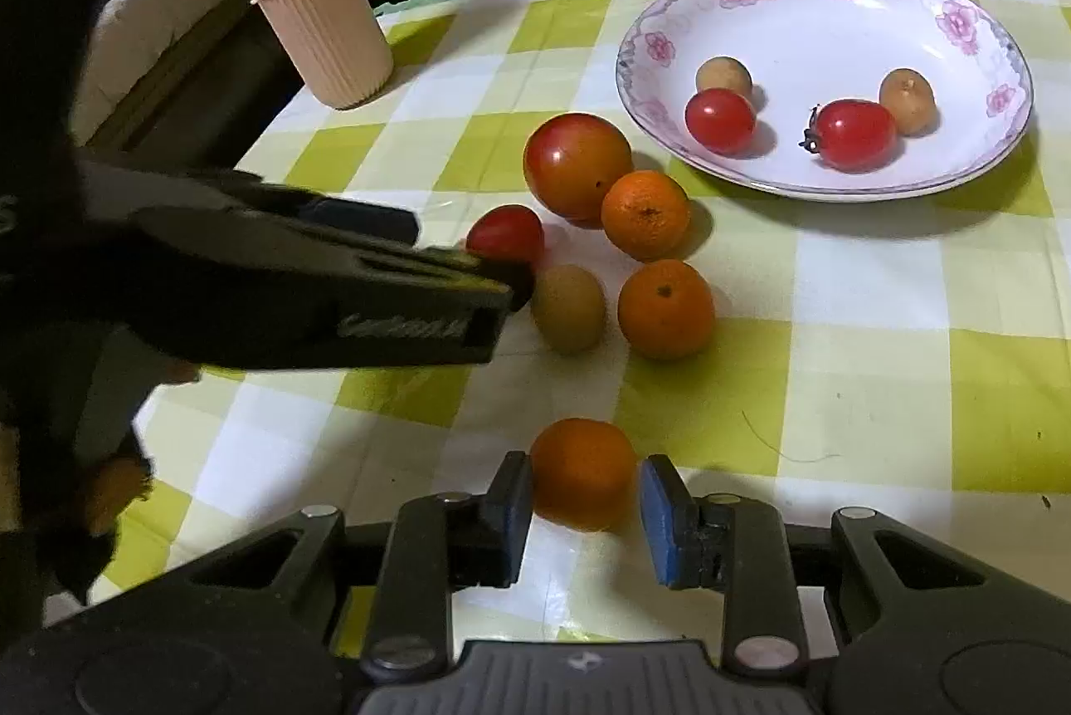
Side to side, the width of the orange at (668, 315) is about 3 centimetres.
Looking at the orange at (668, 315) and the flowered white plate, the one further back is the flowered white plate.
